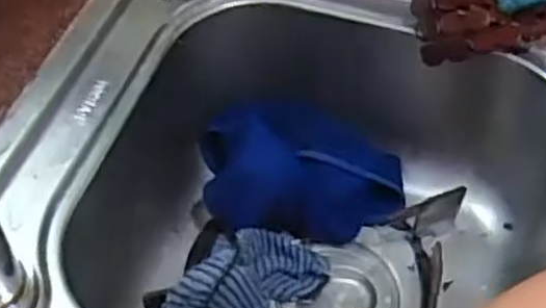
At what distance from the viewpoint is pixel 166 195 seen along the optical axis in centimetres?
65.3

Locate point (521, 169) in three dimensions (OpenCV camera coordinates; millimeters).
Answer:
(197, 12, 627)

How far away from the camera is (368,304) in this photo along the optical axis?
633 mm

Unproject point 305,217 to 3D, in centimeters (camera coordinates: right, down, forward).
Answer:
(2.7, 5.2, 65.4)

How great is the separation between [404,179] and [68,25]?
0.30m

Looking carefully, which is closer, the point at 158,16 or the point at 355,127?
the point at 158,16

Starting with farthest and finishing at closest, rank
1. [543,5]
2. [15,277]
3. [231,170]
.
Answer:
[231,170] > [543,5] > [15,277]

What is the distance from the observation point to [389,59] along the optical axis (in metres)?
0.62

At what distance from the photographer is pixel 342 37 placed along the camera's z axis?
0.61 metres

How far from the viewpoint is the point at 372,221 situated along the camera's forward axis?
66.4 centimetres

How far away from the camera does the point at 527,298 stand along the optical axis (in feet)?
0.94

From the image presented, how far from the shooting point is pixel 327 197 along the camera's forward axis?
2.132 ft

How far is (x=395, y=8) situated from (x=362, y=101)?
8.5cm

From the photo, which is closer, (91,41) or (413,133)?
(91,41)

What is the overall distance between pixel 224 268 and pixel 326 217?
0.12 metres

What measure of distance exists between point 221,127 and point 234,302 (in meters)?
0.16

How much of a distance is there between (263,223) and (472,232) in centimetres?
17.5

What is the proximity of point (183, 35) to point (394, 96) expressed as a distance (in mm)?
173

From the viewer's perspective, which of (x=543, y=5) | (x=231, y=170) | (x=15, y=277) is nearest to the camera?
(x=15, y=277)

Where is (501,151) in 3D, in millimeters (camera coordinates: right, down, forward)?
(182, -2, 630)

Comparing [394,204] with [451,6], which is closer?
[451,6]

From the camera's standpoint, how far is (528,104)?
59.4cm

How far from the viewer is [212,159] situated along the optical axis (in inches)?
26.96
